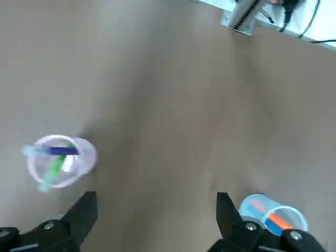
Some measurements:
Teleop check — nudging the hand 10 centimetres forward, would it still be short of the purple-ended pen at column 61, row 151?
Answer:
yes
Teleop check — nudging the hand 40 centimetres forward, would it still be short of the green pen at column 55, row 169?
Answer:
no
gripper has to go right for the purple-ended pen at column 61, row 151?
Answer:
no
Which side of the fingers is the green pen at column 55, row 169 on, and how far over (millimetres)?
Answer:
Looks like 192 millimetres left.
